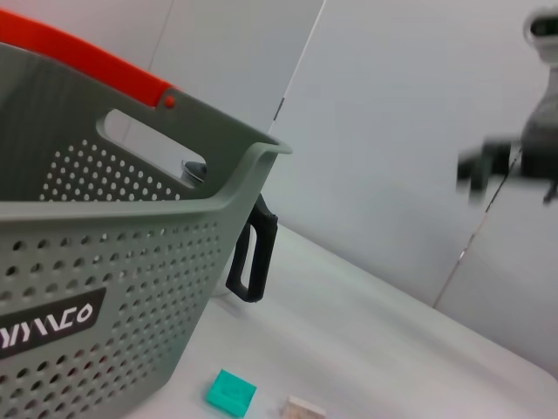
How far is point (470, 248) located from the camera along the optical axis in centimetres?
85.6

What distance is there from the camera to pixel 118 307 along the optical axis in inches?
10.25

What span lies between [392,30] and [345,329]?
500 millimetres

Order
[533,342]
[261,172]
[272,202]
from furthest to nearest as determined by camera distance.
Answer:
[272,202] > [533,342] > [261,172]

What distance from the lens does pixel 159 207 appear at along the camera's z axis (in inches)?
9.49

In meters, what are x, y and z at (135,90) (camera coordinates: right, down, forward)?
(-0.109, -0.097, 0.423)

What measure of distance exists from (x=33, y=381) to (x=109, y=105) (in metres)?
0.259

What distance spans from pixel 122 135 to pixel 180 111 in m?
0.229

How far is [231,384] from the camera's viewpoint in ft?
1.333

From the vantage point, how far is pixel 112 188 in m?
0.435

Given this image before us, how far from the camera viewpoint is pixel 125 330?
10.90 inches

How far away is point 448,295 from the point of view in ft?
2.875

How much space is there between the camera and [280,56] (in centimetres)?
84.7

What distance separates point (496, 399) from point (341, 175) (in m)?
0.427

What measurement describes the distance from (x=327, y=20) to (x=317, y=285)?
17.86 inches

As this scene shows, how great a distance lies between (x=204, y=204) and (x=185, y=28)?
400 millimetres

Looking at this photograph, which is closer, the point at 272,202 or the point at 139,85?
the point at 139,85

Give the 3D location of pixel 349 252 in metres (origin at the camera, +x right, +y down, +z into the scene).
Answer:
(0.132, 0.070, 0.927)

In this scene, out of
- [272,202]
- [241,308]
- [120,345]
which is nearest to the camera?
[120,345]

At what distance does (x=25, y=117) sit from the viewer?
437mm

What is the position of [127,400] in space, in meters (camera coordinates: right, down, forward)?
(-0.088, 0.113, 0.324)

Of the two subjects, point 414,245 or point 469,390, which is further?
point 414,245

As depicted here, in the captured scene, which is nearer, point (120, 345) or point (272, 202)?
point (120, 345)
